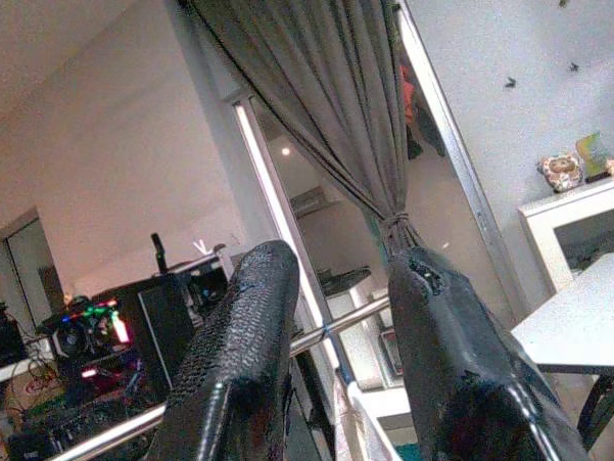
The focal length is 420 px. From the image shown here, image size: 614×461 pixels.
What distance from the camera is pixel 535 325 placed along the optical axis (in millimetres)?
856

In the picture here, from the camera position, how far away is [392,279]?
0.303 ft

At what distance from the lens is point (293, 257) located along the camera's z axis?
0.096m

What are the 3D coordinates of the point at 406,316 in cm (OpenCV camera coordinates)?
(2.0, 1.7, 8.2)

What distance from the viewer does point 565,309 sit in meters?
0.883

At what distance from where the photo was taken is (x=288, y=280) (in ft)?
0.276

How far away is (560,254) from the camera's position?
125.5cm

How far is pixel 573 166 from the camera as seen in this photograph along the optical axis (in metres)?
1.444

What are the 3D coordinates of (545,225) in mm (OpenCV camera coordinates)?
(735, -15, 1265)

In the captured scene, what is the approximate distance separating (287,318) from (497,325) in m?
0.035

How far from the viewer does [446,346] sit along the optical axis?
64 mm

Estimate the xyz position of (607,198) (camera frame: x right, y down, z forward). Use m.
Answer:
(0.881, -0.093, 1.198)

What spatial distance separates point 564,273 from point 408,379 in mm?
1413

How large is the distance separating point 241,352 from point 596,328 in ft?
2.941

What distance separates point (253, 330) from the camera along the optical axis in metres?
0.065
